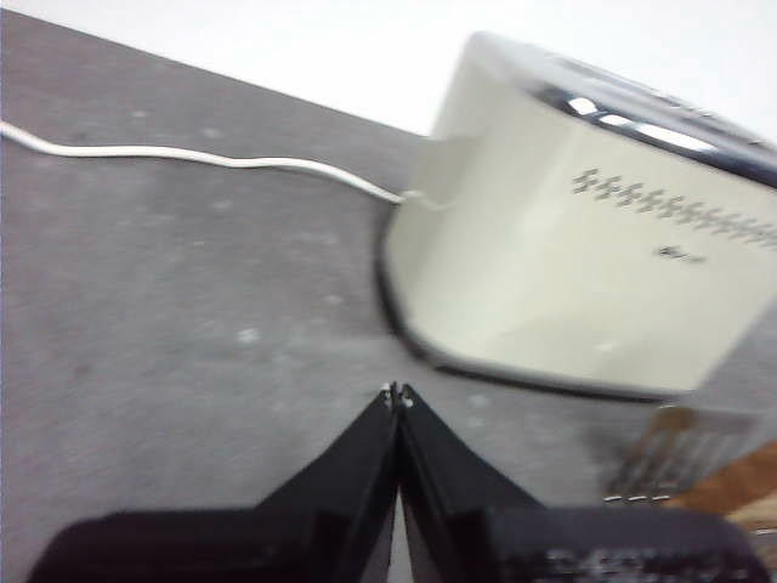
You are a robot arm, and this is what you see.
1. Quick one: gripper-relative move to the bread @ 739,482, all three components, in cm?
15.1 centimetres to the right, 9.3 centimetres down and 8.5 centimetres forward
2. What forward advance puts the fingertips level with the toaster @ 548,267, in cm?
approx. 16.7 centimetres
3. Which direction and how far sideways to align the fingertips with the toaster @ 548,267, in cm?
8.1 centimetres to the right
